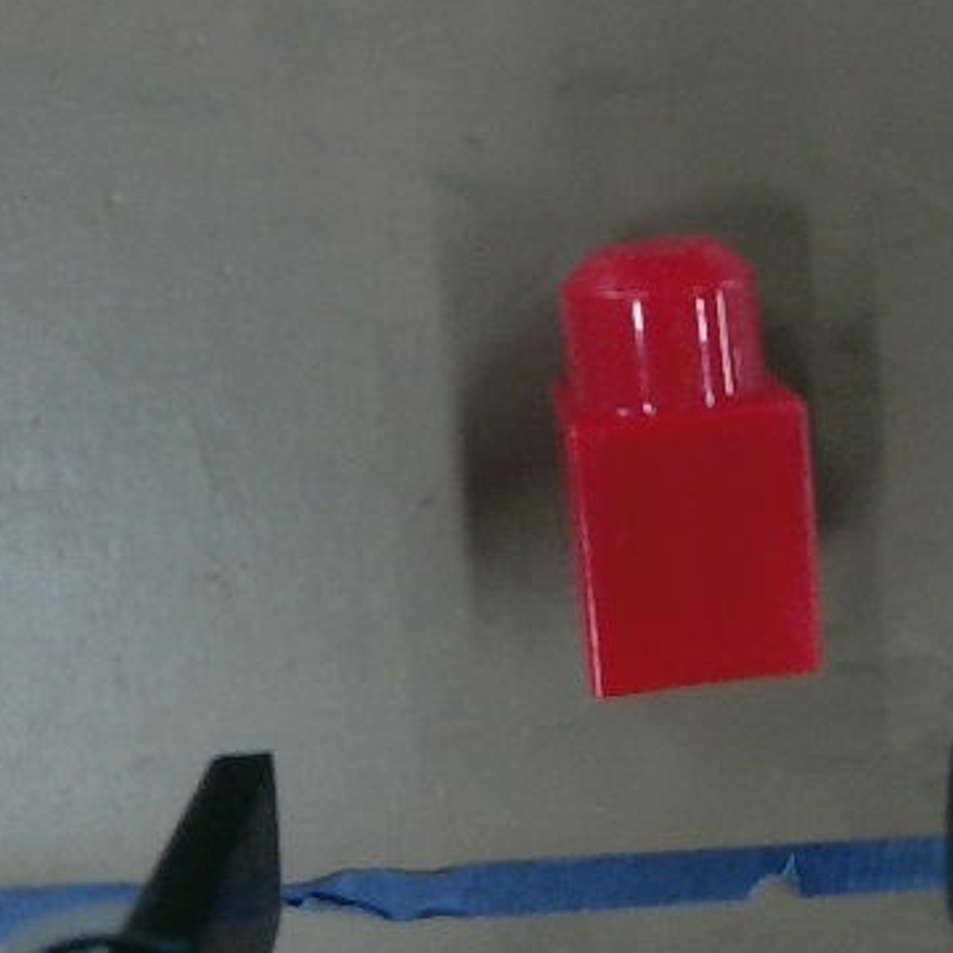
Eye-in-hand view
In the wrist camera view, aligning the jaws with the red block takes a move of 1.0 cm right and 4.6 cm up.
